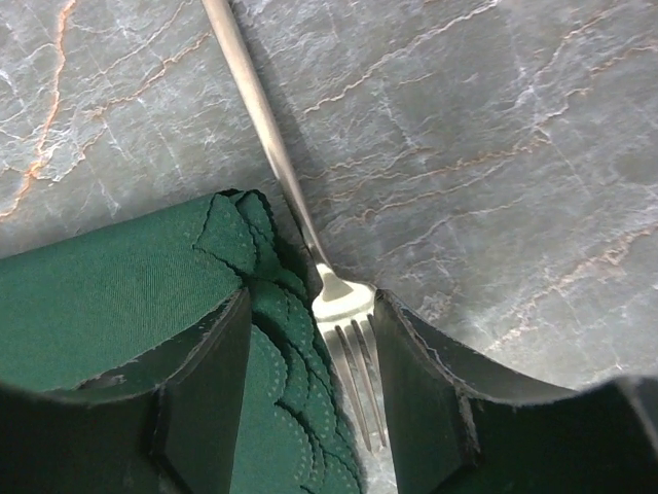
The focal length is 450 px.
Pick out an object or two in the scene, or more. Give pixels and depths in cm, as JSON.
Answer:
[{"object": "metal fork", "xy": [294, 196], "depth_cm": 15.8}]

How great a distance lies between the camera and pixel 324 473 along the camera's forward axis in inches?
6.86

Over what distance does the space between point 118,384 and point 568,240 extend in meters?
0.138

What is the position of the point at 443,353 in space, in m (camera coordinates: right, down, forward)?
(0.023, 0.022, 0.091)

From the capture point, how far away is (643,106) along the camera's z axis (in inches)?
5.41

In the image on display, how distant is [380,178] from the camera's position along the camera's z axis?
0.510 ft

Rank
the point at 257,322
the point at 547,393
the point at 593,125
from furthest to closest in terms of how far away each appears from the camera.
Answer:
the point at 257,322 → the point at 593,125 → the point at 547,393

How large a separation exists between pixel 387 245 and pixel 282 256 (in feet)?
0.125

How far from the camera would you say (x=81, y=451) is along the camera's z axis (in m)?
0.048

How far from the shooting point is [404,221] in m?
0.156

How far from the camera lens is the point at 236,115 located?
0.161 m

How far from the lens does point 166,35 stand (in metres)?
0.161

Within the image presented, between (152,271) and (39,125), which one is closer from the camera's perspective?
(152,271)

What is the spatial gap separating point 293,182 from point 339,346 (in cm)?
6.2

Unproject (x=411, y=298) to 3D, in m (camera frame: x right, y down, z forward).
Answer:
(0.029, 0.019, 0.160)

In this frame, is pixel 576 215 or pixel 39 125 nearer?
pixel 576 215

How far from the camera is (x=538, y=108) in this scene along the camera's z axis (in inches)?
5.62

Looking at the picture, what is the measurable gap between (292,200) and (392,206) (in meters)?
0.035
